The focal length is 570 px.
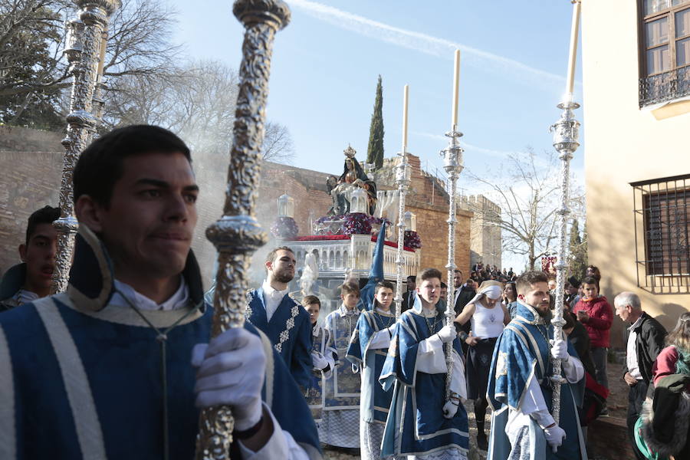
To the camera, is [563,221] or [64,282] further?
[563,221]

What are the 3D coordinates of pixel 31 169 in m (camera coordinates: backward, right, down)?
(-15.31, -8.43, -1.64)

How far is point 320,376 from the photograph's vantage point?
6.96 meters

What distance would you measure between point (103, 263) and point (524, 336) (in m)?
4.04

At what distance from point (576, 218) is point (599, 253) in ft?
45.0

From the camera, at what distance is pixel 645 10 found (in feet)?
39.3

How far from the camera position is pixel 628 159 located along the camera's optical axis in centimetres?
1168

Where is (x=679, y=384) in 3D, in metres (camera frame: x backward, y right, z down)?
(-4.21, 2.47, 1.14)

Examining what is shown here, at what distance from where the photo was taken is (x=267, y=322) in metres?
5.29

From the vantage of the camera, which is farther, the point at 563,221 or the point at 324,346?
the point at 324,346

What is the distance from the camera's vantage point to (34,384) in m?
1.33

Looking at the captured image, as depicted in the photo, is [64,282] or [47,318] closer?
[47,318]

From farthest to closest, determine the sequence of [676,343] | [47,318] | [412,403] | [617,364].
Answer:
[617,364] → [412,403] → [676,343] → [47,318]

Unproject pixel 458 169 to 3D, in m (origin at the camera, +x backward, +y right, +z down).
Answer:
(-5.69, 1.14, -0.60)

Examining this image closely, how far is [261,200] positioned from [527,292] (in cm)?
2345

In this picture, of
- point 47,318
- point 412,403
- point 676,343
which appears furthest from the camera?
point 412,403

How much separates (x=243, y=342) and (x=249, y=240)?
217mm

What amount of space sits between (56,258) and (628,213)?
1140 centimetres

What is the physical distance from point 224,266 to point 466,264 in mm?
30576

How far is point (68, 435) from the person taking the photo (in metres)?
1.30

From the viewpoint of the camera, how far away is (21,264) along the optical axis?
3.06 m

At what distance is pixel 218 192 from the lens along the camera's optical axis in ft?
72.6

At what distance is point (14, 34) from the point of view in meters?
16.5
